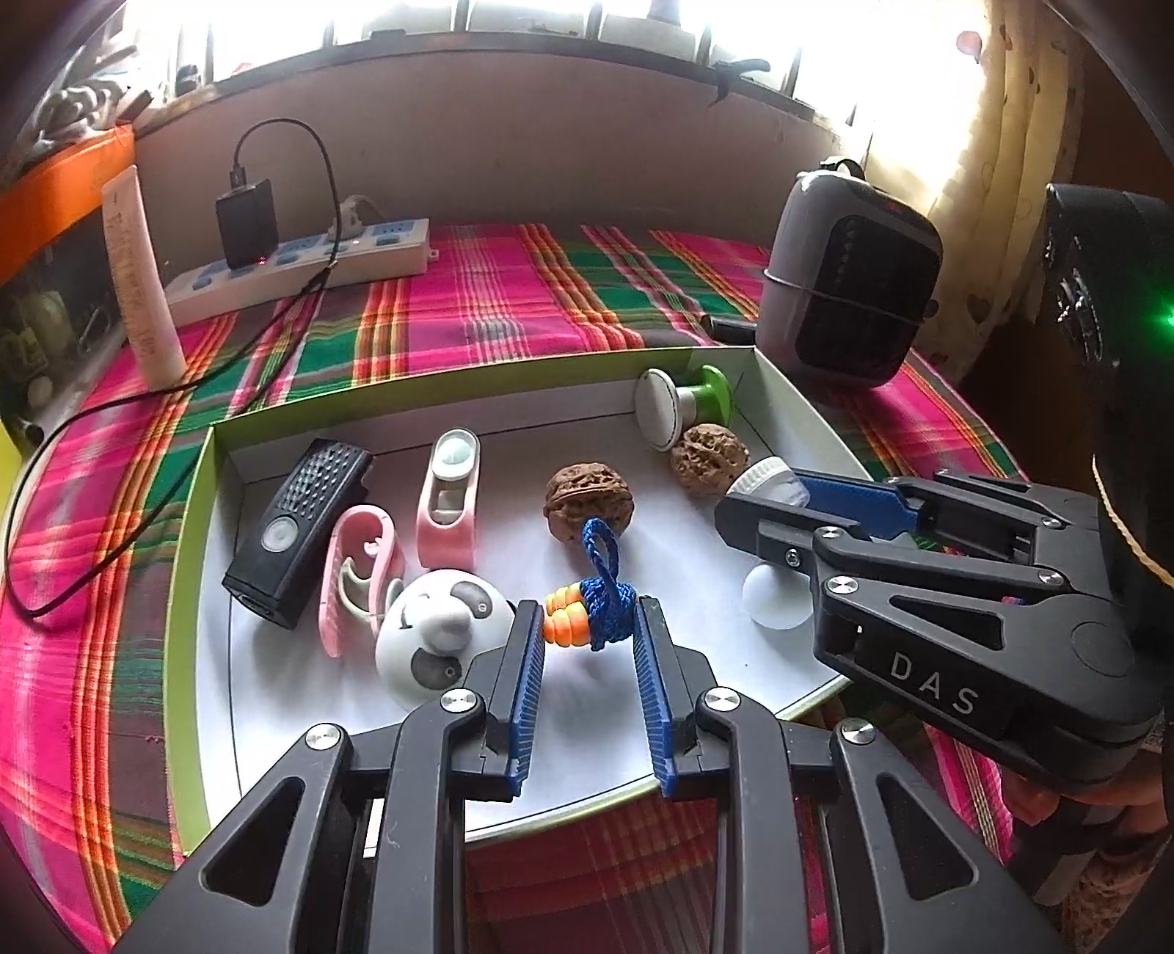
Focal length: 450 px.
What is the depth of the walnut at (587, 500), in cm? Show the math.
Physical span: about 2.9 cm
Opposite edges: (543, 508), (631, 494)
Span in the image = sqrt((631 - 543)^2 + (508 - 494)^2) = 89 px
Depth = focal length * physical span / span in the image = 450 * 2.9 / 89 = 14.7 cm
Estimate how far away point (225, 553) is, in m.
0.122
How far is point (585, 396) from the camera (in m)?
0.187
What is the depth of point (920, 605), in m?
0.070
